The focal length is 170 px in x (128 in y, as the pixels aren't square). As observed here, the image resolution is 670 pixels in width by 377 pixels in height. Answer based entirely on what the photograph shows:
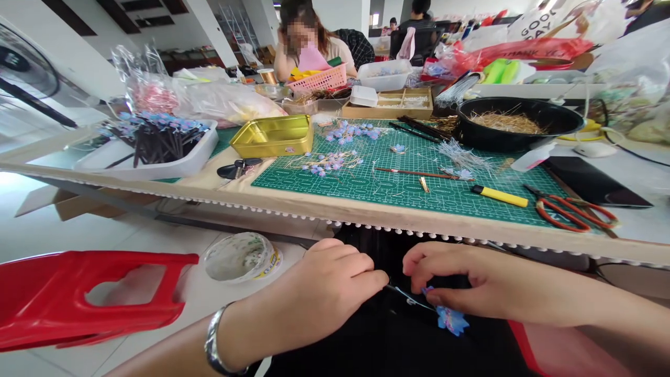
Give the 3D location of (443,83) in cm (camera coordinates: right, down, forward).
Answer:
(42.1, -57.6, 67.5)

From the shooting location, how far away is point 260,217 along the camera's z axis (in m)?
1.233

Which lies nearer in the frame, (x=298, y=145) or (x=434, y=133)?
(x=298, y=145)

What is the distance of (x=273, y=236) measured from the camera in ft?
3.373

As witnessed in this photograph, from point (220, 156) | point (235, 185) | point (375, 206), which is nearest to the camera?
point (375, 206)

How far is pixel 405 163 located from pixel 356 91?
1.322 feet

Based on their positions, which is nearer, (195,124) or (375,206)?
(375,206)

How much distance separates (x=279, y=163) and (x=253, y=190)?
11.8 centimetres

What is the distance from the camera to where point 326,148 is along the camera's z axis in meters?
0.454

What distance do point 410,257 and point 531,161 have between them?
37.0cm

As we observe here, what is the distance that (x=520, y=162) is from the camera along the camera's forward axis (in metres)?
0.345

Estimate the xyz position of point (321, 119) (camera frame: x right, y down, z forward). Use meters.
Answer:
(-0.070, -0.332, 0.592)

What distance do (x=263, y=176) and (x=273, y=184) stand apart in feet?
0.155

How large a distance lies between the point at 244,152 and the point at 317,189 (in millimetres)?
264

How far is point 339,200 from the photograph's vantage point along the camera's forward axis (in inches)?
12.14

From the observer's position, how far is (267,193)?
0.337 metres

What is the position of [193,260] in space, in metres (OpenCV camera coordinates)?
(-0.911, 0.584, 1.024)

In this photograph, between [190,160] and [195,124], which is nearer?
[190,160]

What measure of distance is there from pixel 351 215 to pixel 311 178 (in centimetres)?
13.8

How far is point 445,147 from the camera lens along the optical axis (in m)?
0.410

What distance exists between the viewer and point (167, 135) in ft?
1.293

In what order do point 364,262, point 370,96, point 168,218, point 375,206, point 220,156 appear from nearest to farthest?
1. point 364,262
2. point 375,206
3. point 220,156
4. point 370,96
5. point 168,218

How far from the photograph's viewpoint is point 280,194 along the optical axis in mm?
332
